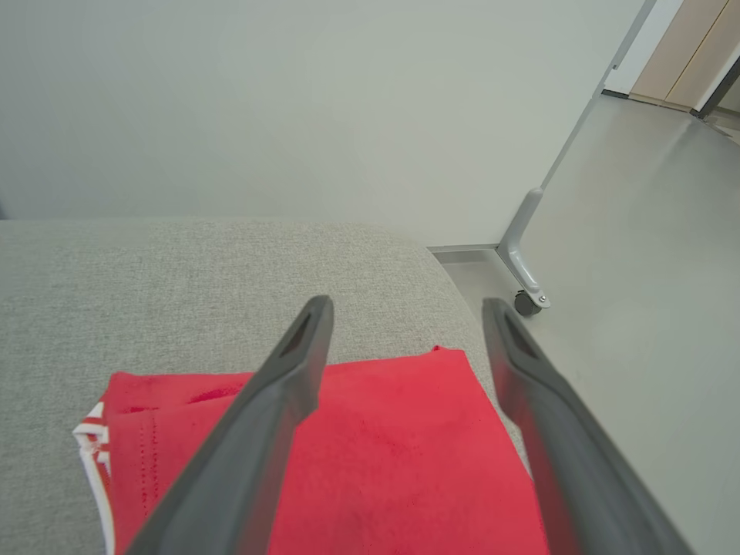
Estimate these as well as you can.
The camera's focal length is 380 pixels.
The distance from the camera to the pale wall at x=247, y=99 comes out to twenty-one inches.
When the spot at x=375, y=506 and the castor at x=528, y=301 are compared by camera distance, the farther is the castor at x=528, y=301.
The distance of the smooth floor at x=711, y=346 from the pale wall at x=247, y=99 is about forty-nine inches.
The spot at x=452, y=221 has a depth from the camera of thirty-two inches.
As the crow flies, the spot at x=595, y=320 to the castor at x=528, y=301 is nine inches.
